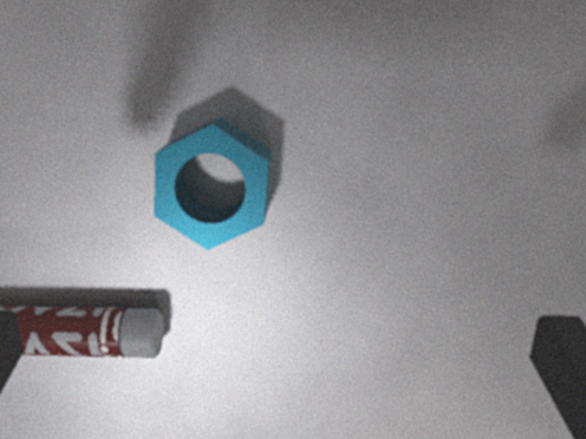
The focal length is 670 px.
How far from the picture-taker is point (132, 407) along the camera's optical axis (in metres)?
0.230

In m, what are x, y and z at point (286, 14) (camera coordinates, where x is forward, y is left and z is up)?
(0.192, 0.002, 0.059)

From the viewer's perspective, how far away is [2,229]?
8.41 inches

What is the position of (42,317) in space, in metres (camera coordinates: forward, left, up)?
(0.209, 0.080, -0.031)

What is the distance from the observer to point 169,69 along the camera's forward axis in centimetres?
19.8

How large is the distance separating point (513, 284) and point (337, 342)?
0.058 m

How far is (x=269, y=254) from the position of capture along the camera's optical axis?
0.698ft

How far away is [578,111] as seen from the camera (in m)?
0.197

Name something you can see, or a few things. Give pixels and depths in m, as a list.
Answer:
- marker (35, 328): 0.207 m
- nut (197, 213): 0.198 m

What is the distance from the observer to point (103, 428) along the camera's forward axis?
0.233 m

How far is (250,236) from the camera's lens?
0.693 ft

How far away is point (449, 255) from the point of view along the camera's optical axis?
8.29 inches
